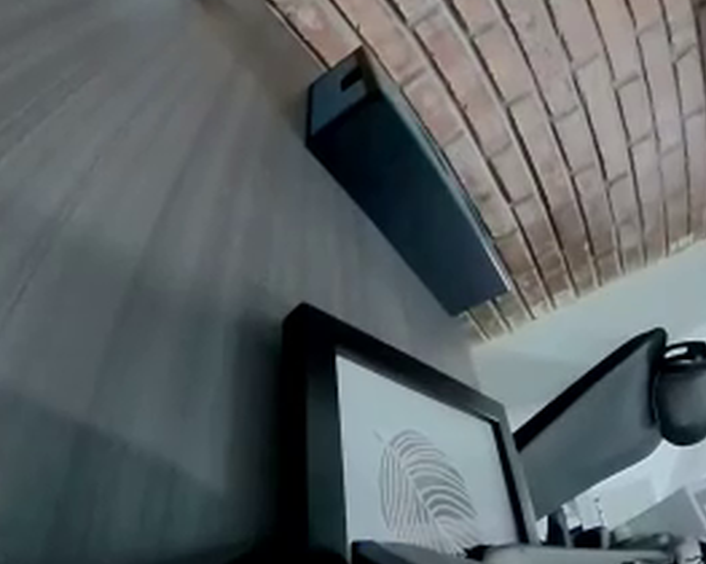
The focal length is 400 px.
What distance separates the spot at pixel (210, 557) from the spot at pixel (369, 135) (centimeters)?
27.3 centimeters

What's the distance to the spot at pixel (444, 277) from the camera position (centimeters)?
38.5 centimeters

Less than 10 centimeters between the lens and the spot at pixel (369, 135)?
no

